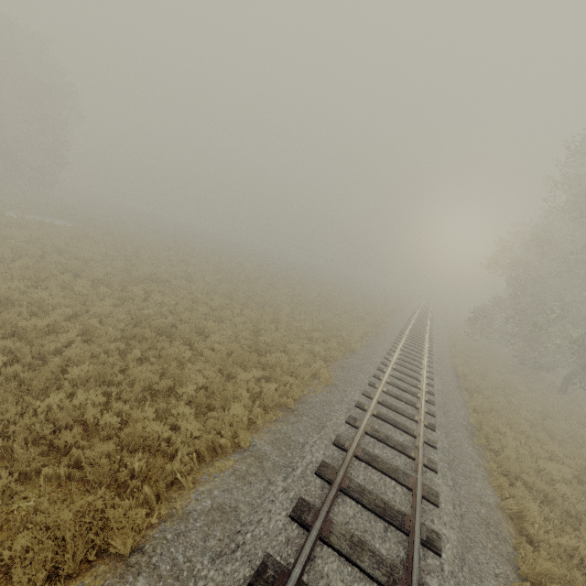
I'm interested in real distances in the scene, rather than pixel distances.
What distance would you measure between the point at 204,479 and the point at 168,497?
2.13 ft

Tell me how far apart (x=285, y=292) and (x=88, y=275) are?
559 inches

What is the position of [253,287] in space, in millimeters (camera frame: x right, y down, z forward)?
(-3180, -402, 23391)

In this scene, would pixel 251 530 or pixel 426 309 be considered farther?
pixel 426 309

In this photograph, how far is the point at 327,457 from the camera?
21.8ft

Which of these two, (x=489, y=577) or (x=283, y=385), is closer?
(x=489, y=577)

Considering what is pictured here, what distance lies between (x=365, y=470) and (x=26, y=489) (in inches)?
249

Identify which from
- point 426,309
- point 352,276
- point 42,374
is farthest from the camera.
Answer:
point 352,276

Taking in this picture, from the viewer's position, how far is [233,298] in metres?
19.0

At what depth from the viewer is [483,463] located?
29.7ft

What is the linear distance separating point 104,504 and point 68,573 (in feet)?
3.38

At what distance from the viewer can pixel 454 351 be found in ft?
79.9

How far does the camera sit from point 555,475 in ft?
31.2

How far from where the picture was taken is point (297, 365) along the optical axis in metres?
11.5

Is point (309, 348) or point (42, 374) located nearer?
point (42, 374)

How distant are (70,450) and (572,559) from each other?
1074 centimetres

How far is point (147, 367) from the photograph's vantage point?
27.8 ft

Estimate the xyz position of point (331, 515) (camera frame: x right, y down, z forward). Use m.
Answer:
(0.69, 3.97, 5.22)

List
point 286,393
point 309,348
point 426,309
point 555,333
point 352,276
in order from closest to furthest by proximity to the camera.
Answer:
1. point 286,393
2. point 309,348
3. point 555,333
4. point 426,309
5. point 352,276

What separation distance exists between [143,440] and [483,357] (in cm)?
2880

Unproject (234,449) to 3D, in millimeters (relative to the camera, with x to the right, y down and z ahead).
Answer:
(-1308, 3511, 6590)

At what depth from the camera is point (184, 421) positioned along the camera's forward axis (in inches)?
254

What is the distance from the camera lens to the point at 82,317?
981 centimetres
